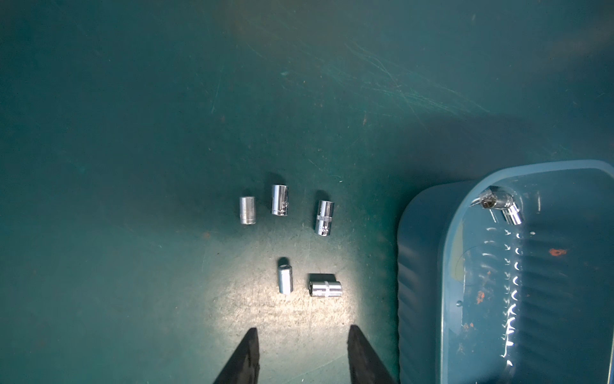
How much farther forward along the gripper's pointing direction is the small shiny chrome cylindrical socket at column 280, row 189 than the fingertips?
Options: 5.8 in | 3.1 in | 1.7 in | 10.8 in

3.1 in

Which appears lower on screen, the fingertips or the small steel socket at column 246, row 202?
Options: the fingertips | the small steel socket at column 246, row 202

the fingertips

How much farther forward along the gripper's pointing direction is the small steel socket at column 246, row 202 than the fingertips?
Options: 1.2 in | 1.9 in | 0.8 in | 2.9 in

2.9 in

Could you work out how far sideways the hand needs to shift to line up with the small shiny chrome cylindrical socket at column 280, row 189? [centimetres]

1.7 cm left

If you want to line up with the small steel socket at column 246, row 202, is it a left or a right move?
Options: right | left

left

